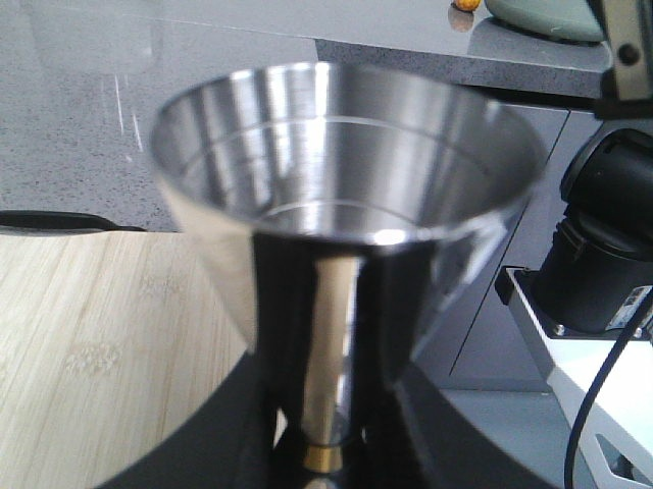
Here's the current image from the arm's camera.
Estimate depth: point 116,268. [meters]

Looking through the camera, point 116,268 is about 0.248 metres away.

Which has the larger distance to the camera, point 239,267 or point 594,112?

Between point 594,112 and point 239,267, the one that lies farther from the camera is point 594,112.

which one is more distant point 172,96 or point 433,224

For point 172,96 versus point 433,224, the deeper object is point 172,96.

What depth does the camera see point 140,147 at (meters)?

The estimated depth of point 140,147 from the camera is 0.380 metres.

